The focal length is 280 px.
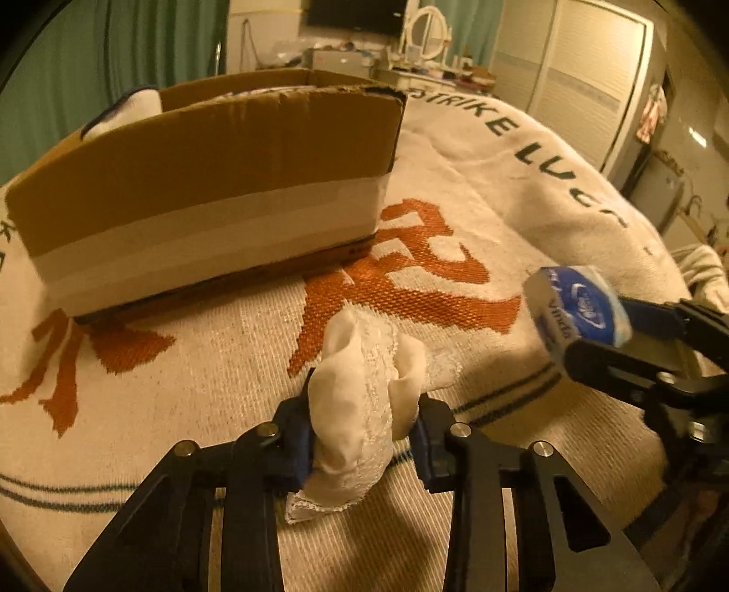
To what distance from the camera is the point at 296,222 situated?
137 millimetres

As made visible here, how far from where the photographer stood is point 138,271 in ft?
0.348

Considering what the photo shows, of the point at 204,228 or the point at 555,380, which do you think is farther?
the point at 555,380

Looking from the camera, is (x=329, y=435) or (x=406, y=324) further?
(x=406, y=324)

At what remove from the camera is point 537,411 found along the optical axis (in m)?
0.131

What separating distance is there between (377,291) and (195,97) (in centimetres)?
24.8

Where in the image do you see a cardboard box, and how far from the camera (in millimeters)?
[205,182], 96 millimeters

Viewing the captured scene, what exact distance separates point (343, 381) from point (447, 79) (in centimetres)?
236.1

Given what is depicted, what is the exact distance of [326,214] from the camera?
14.3 centimetres

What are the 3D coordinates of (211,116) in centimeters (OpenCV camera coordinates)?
(-5.7, -7.1, 7.7)

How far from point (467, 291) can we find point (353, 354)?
4.72 inches

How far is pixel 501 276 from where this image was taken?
0.200m

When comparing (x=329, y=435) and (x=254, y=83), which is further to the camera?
(x=254, y=83)

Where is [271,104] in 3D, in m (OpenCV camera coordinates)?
(-0.035, -0.079, 0.086)

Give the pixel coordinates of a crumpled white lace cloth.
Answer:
(360, 410)

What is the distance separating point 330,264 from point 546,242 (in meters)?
0.186

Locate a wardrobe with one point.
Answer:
[578, 87]

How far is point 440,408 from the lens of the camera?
0.302 ft

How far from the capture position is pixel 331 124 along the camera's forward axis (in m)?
0.105

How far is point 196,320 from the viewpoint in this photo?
13.6 centimetres
